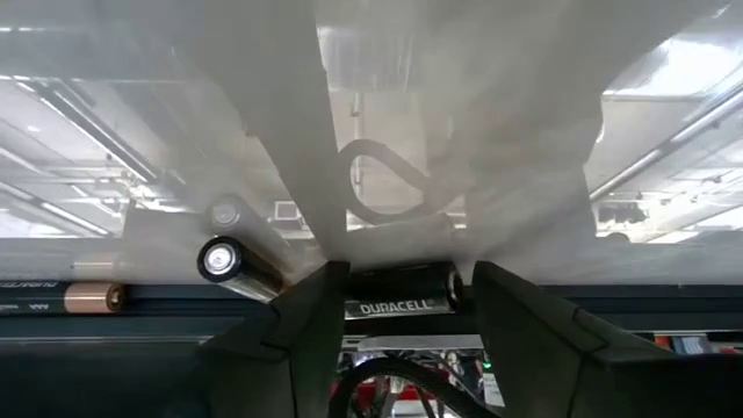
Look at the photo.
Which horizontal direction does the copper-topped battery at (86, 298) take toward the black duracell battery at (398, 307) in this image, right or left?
right
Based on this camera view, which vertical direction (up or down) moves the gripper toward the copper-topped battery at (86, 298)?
down
